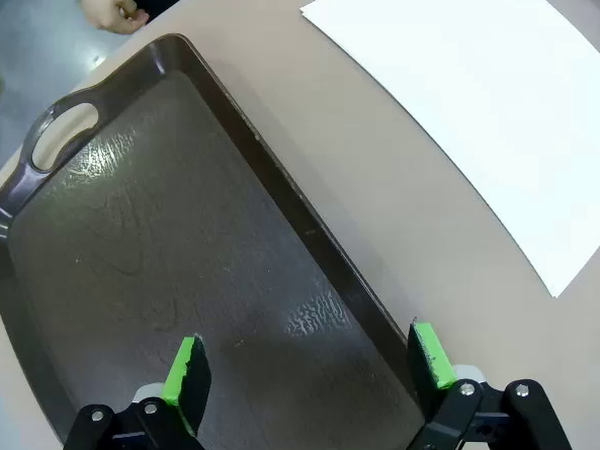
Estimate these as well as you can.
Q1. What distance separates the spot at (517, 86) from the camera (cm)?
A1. 24.9

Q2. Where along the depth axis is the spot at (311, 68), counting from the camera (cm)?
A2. 27.2

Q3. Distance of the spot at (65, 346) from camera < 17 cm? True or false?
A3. false

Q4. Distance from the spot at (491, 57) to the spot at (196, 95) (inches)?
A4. 9.8

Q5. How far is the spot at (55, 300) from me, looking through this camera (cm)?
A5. 27.0

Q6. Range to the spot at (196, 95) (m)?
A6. 0.279

